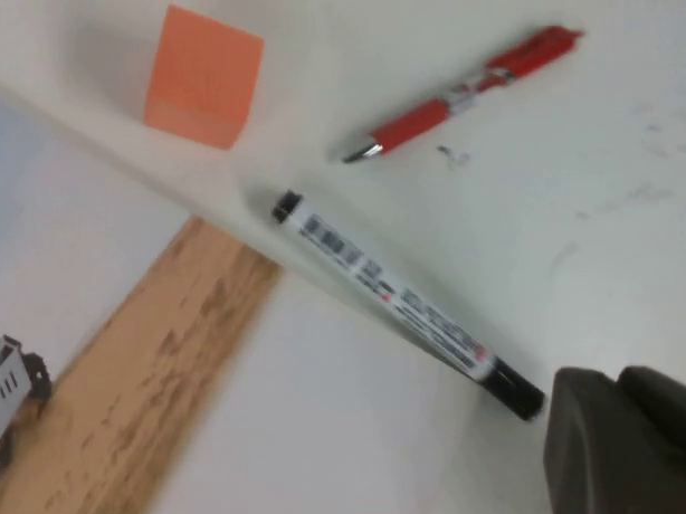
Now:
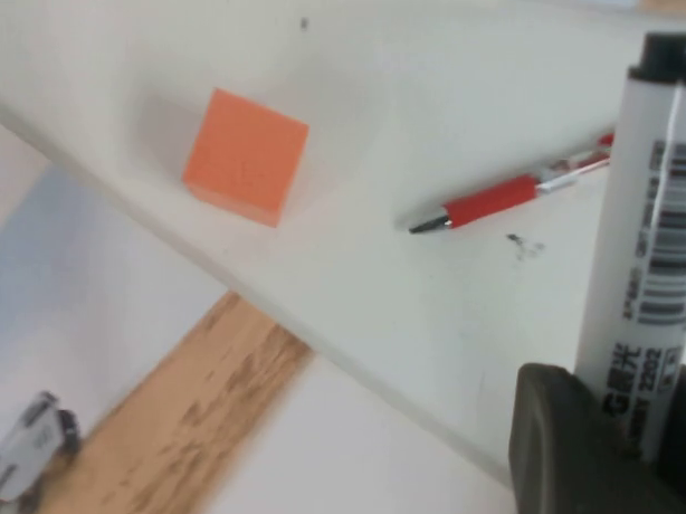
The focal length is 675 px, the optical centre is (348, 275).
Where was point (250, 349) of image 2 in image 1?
[220, 272]
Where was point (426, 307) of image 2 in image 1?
[381, 220]
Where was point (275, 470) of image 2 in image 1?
[256, 391]
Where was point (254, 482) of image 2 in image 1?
[236, 404]
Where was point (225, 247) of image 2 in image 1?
[183, 169]
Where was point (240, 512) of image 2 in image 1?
[226, 435]
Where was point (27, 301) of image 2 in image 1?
out of view
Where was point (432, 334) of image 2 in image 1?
[389, 245]
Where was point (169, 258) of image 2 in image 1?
[126, 183]
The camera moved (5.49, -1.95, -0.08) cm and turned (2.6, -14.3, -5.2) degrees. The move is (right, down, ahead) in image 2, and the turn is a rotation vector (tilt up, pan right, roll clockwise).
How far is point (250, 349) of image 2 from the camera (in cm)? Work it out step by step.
In image 1: (220, 272)
Lens distortion: small
With the camera's turn undone = (220, 272) rotated by (-2.6, 14.3, 5.2) degrees = (389, 299)
Shift in x = 389 - 250 = 139 px
Pixels from centre = 389 - 348 = 41 px
Depth = (focal length * move right - pixels from centre * move ahead) / shift = (675 * 5.49 - 41 * (-0.08)) / 139 = (3705.75 - (-3.28)) / 139 = 3709.03 / 139 = 26.7 cm
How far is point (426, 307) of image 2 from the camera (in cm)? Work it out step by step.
In image 1: (381, 220)
Lens distortion: small
With the camera's turn undone = (381, 220) rotated by (-2.6, 14.3, 5.2) degrees = (559, 260)
Shift in x = 559 - 426 = 133 px
Pixels from centre = 559 - 348 = 211 px
Depth = (focal length * move right - pixels from centre * move ahead) / shift = (675 * 5.49 - 211 * (-0.08)) / 133 = (3705.75 - (-16.88)) / 133 = 3722.63 / 133 = 28.0 cm
